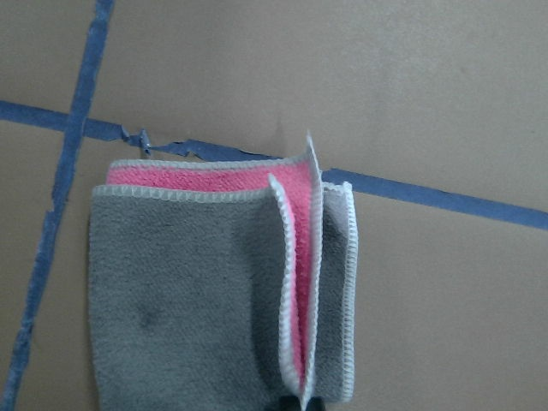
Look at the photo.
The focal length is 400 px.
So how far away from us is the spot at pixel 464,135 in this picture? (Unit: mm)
227 mm.
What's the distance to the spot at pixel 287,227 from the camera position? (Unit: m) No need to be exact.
0.18 m.
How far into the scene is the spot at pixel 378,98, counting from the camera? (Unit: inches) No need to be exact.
9 in.
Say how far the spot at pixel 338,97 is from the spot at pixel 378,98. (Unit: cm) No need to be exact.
2 cm.
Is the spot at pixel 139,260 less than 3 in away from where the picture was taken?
No.
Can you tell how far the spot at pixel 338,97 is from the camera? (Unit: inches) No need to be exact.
9 in.
